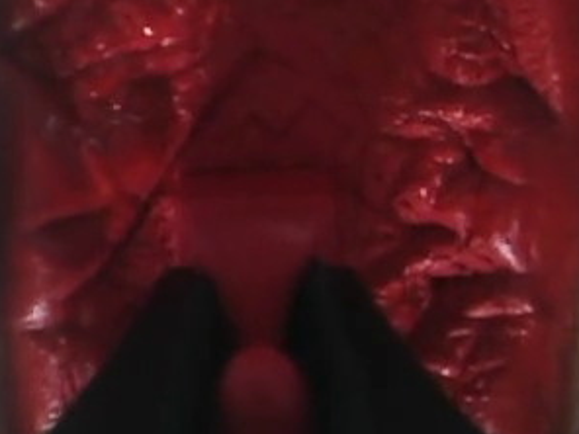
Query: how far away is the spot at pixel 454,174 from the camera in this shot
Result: 12.1 cm
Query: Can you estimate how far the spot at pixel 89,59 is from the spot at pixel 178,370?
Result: 4.5 cm
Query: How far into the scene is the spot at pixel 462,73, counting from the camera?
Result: 11.8 cm
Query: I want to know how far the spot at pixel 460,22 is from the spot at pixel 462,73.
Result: 0.6 cm
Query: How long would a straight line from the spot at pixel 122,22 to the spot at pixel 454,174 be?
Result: 4.6 cm
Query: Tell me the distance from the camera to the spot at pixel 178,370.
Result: 9.2 cm
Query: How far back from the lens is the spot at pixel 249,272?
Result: 10.7 cm
